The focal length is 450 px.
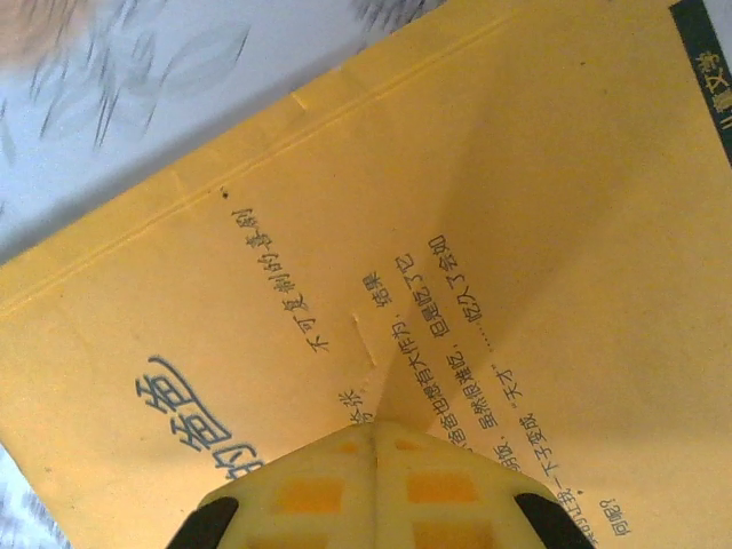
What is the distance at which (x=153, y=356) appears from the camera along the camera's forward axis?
0.10 m

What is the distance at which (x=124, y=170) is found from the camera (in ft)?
0.31

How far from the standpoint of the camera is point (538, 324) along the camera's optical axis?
8.9 cm

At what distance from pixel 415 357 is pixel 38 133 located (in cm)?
9.4

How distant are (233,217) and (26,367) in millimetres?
62

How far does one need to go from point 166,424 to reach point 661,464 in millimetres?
110

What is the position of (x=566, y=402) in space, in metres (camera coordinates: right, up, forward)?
(0.041, -0.027, 0.093)

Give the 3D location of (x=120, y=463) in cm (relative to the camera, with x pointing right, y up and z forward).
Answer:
(-5.9, -4.5, 10.5)

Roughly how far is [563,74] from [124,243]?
0.09 metres

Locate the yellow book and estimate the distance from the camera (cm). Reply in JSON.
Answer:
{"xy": [515, 229], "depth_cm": 8.6}

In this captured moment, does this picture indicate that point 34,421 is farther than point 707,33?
Yes

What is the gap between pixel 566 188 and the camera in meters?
0.08

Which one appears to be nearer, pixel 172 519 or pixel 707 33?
pixel 707 33

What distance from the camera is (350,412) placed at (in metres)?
0.10

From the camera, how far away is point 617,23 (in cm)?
7.7

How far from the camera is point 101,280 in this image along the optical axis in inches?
3.74

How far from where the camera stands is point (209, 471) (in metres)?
0.10
